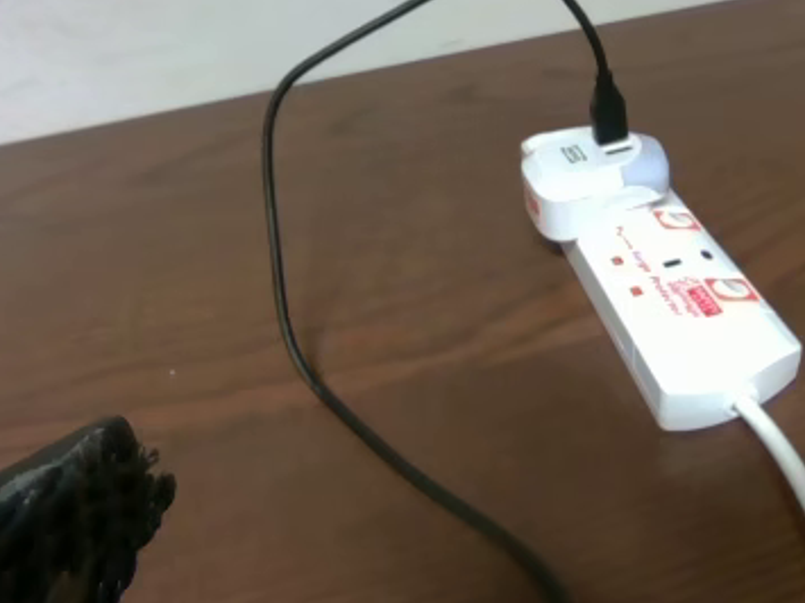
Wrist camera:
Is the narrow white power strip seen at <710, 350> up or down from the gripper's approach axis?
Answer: down
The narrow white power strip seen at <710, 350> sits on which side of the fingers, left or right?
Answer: right
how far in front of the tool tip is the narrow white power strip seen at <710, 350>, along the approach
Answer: around 0.163 metres
